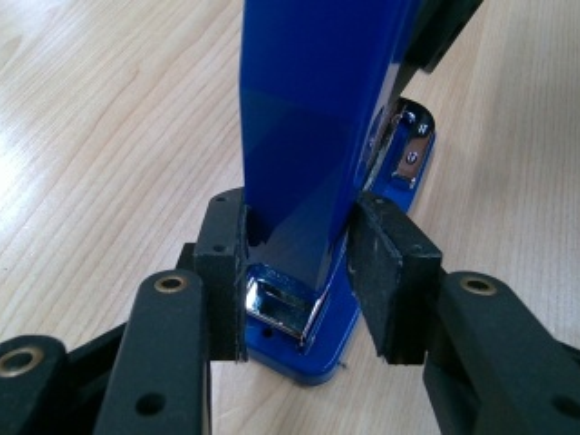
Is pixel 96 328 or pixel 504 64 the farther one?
pixel 504 64

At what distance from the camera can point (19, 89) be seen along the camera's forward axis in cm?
21.1

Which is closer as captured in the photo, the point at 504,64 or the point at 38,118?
the point at 38,118

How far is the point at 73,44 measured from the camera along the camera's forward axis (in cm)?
23.4

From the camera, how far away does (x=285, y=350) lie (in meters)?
0.128

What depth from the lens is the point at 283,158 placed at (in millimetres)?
73

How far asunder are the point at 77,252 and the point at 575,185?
0.216 m

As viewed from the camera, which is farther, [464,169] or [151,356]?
[464,169]

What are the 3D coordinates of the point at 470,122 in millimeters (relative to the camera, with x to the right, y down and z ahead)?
(89, -47, 201)

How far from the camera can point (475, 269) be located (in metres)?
0.158

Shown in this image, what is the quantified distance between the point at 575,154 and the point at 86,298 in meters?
0.223

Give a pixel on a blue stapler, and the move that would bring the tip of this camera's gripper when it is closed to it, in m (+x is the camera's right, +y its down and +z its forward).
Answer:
[310, 136], offset (0.003, -0.021, -0.046)

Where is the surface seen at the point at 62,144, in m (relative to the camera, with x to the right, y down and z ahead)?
(-0.115, -0.037, 0.189)

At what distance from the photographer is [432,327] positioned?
68 mm

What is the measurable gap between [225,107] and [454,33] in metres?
0.136

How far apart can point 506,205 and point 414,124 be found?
0.171 feet

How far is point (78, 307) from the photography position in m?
0.144

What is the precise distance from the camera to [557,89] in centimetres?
21.5
